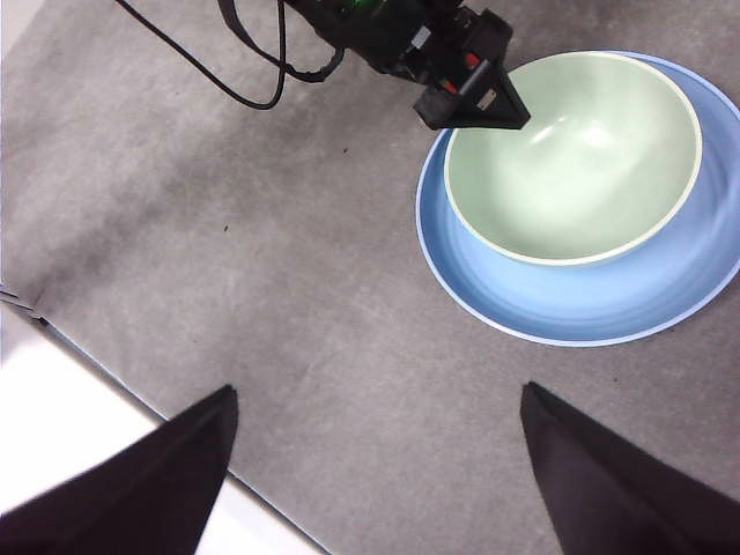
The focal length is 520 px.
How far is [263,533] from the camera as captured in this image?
0.34m

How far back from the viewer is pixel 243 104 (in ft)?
1.61

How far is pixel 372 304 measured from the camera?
1.226ft

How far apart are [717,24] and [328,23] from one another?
0.905 feet

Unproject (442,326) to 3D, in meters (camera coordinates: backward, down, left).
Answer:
(-0.350, 0.034, -0.042)

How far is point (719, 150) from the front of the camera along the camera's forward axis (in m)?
0.32

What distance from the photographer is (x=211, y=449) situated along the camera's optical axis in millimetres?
105

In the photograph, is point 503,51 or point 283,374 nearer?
point 503,51

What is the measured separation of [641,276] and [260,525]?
0.950ft

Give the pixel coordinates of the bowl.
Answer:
[575,155]

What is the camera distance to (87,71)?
1.969ft

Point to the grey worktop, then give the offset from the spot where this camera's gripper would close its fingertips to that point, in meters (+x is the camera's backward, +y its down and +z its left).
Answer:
(230, 230), offset (-0.321, -0.068, 0.128)

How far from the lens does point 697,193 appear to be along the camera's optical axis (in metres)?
0.32

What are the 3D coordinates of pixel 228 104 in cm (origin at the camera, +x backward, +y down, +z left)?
(-49.7, -16.3, 14.3)

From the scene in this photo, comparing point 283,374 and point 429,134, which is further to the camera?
point 429,134

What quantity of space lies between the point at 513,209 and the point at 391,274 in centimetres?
9.7

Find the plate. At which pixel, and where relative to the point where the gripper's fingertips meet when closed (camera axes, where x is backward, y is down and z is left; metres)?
(648, 303), offset (-0.183, -0.014, -0.156)

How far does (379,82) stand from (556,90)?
15.5cm

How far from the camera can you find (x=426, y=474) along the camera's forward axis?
1.055ft

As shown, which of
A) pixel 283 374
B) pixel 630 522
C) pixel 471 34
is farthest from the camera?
pixel 283 374
